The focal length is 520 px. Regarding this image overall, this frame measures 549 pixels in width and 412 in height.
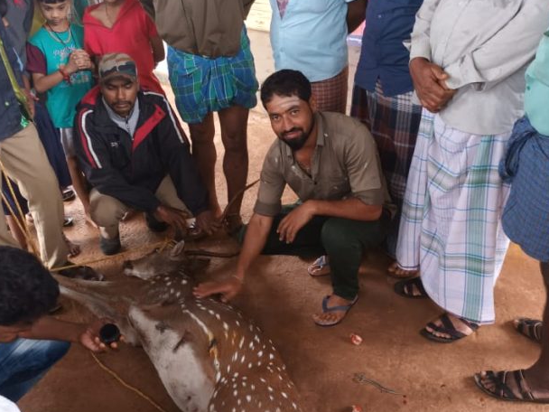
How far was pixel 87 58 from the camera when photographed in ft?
12.2

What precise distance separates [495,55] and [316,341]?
1.81 m

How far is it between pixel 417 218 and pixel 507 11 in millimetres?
1210

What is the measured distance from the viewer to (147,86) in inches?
152

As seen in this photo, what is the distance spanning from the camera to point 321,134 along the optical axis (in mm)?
2942

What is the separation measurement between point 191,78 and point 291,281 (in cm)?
161

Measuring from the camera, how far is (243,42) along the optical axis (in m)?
3.85

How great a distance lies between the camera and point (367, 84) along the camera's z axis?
3.29m

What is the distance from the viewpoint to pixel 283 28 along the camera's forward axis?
3.48 m

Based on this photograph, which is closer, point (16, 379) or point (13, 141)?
point (16, 379)

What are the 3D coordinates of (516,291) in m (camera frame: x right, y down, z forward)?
(1.55, 0.55, 3.40)

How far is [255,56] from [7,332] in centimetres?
518

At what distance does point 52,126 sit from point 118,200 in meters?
0.98

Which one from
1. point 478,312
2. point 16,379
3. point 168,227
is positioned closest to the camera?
point 16,379

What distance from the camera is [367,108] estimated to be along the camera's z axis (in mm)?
3523

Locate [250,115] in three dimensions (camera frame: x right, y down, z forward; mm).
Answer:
(-302, -1129, 6410)

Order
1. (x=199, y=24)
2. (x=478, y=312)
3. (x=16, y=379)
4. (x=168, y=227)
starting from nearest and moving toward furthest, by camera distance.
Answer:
(x=16, y=379)
(x=478, y=312)
(x=199, y=24)
(x=168, y=227)

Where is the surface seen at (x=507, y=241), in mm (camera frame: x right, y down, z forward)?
(1260, 193, 2857)

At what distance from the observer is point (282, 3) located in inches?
136

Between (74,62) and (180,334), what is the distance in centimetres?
230

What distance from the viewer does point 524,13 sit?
226 cm

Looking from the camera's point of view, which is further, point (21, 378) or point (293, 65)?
point (293, 65)
